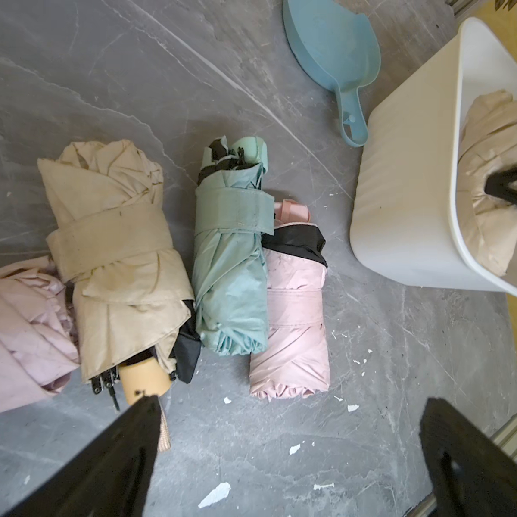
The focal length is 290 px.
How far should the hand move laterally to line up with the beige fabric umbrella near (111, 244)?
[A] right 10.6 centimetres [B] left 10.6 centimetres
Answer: B
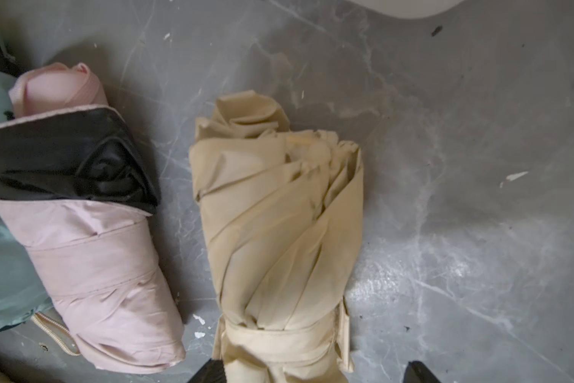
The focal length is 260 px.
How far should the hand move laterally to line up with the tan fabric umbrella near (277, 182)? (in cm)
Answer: left 1.3 centimetres
